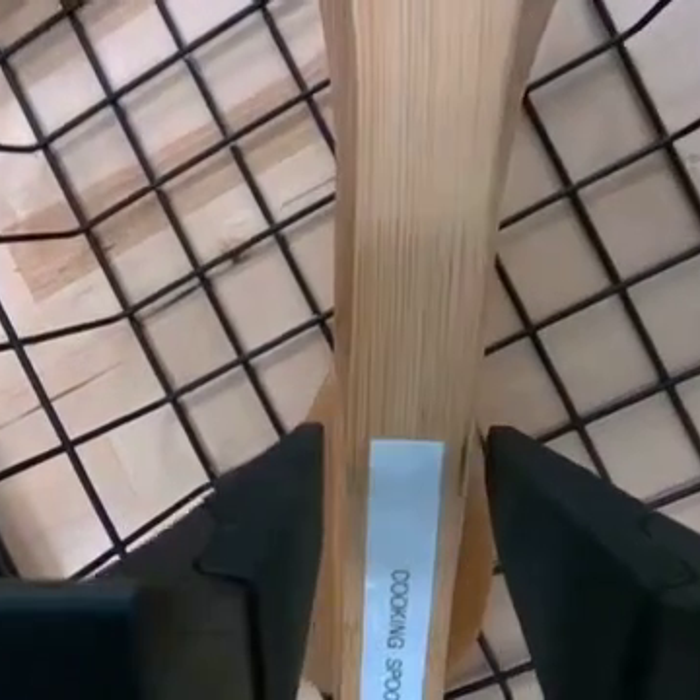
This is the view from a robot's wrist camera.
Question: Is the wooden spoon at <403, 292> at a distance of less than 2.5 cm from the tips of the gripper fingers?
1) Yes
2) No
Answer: 2)

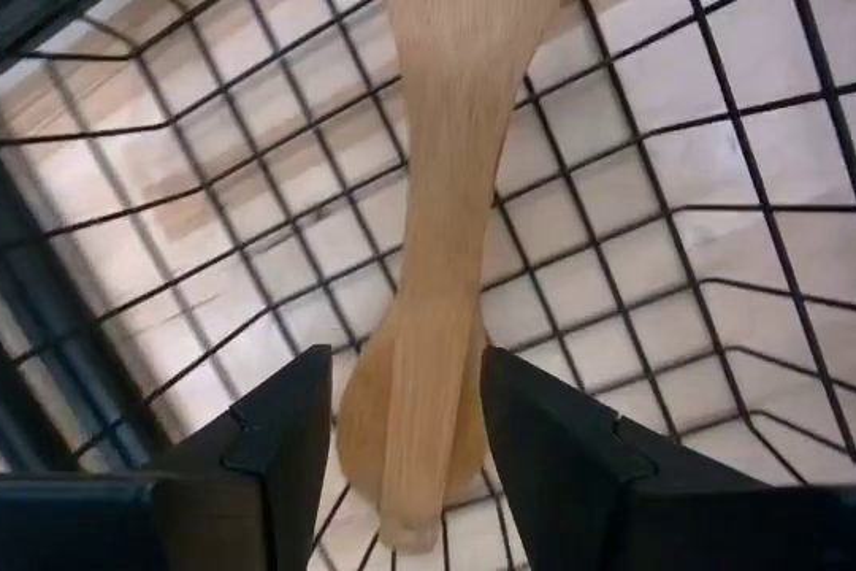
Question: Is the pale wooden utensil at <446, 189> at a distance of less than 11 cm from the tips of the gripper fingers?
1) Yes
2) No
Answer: 1)

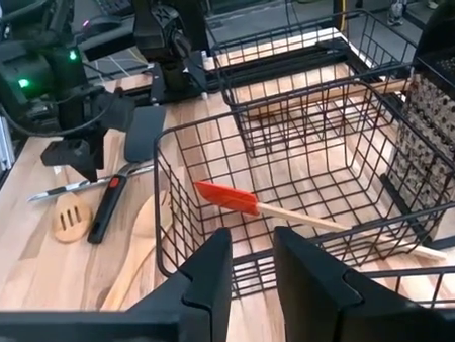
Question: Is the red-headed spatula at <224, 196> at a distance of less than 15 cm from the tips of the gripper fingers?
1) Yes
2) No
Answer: 2)

